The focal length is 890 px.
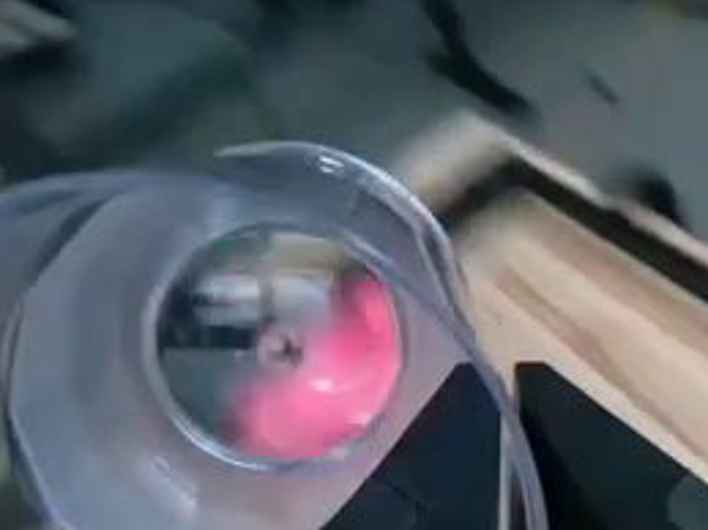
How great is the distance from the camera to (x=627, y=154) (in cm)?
236.7

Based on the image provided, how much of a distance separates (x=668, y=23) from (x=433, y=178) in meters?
2.18

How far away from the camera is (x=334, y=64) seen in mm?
3716

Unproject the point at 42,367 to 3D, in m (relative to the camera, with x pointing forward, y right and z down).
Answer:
(0.150, -0.051, 0.017)

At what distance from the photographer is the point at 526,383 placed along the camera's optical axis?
99 mm

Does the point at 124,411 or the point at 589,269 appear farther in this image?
the point at 589,269

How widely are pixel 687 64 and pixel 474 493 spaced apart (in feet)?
9.00

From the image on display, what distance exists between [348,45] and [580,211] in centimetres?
309.0

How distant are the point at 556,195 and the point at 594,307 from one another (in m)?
0.16

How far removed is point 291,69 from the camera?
3.83 m

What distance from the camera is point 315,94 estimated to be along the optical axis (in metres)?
3.57

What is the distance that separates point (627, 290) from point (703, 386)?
12.2 centimetres

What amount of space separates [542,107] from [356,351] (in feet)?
8.84

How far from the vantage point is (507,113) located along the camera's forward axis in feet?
9.17

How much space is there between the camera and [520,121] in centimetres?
272.7

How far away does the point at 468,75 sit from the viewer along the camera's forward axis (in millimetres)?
3119

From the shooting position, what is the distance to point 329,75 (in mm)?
3665

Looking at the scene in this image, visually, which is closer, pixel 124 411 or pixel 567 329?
pixel 124 411

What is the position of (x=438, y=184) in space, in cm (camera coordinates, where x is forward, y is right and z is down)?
(92.0, 9.0, -8.4)

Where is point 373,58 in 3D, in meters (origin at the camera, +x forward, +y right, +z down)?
(3.606, 0.086, -0.838)
